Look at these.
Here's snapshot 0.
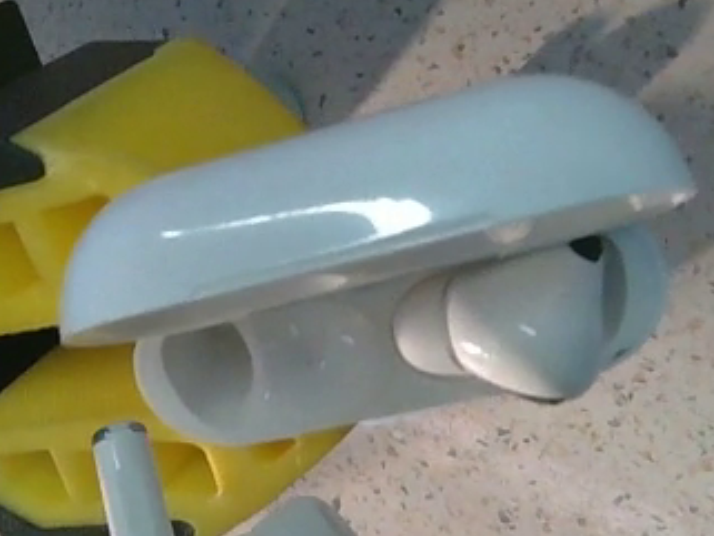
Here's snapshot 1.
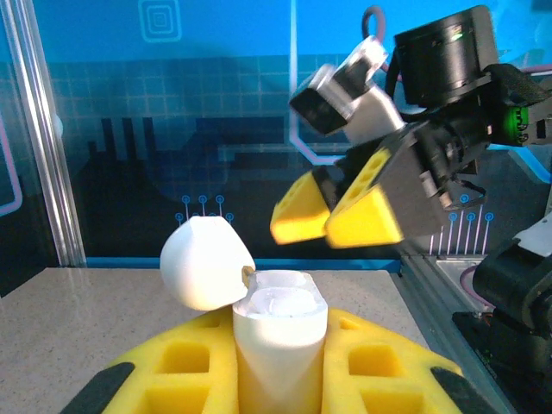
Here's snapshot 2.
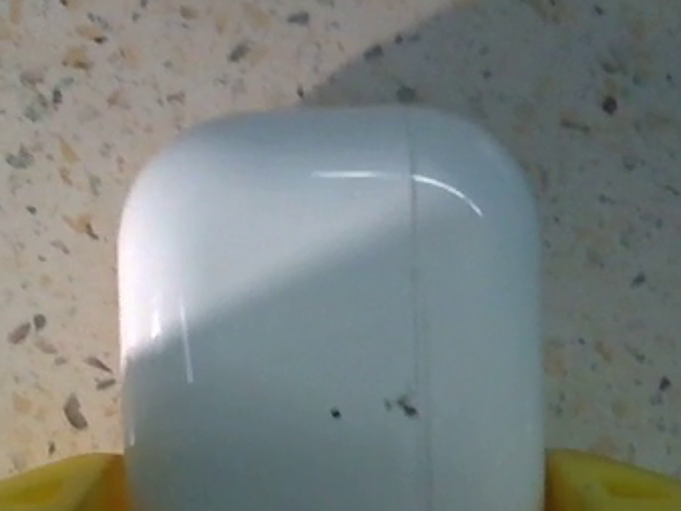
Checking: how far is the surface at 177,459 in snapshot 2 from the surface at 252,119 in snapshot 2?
1.4 inches

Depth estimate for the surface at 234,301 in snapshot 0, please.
3.2 inches

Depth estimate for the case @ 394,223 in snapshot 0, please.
3.0 inches

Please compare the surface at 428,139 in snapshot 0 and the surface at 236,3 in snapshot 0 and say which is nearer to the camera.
the surface at 428,139 in snapshot 0

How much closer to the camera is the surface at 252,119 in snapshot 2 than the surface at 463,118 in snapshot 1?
7.4 inches

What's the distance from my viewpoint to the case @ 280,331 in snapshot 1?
2.6 inches

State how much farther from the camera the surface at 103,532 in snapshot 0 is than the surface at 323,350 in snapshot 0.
1.1 inches

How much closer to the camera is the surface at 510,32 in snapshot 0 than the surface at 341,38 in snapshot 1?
14.2 inches

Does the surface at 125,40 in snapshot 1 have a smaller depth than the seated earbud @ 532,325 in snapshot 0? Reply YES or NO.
NO

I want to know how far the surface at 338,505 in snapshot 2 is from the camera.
3.0 inches

